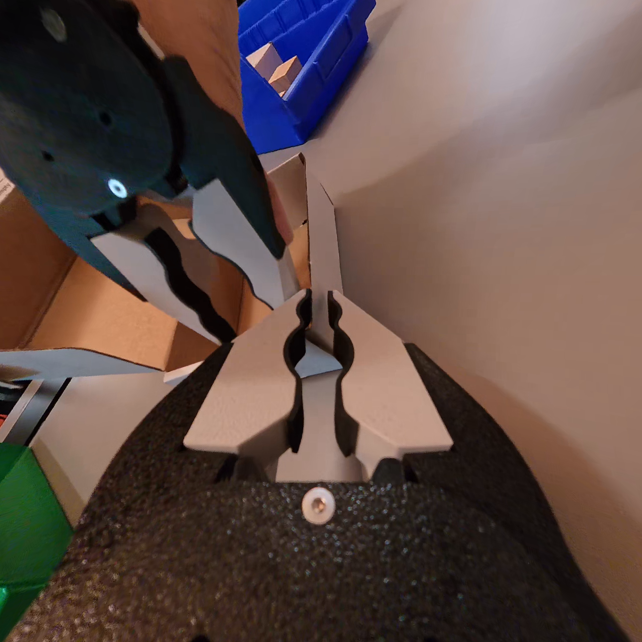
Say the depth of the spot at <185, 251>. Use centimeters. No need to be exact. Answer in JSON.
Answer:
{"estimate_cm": 16}
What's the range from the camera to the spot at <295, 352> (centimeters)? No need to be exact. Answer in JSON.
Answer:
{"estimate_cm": 10}
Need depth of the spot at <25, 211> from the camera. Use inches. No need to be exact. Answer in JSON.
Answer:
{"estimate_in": 8}
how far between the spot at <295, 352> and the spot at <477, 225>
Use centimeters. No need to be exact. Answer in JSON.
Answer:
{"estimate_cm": 14}
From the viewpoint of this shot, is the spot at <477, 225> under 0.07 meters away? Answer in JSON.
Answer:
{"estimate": false}
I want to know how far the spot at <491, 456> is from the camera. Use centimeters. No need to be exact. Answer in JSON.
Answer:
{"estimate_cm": 6}
